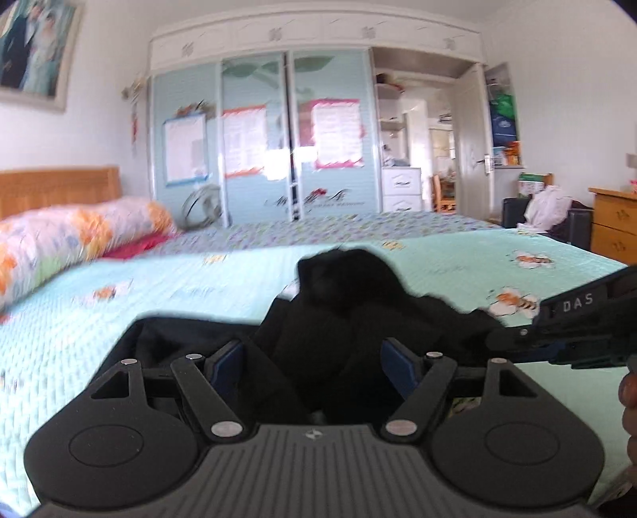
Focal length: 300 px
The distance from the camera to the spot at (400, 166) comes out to 244 cm.
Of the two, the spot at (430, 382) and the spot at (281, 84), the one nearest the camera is the spot at (430, 382).
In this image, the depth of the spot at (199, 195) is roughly 244 cm.
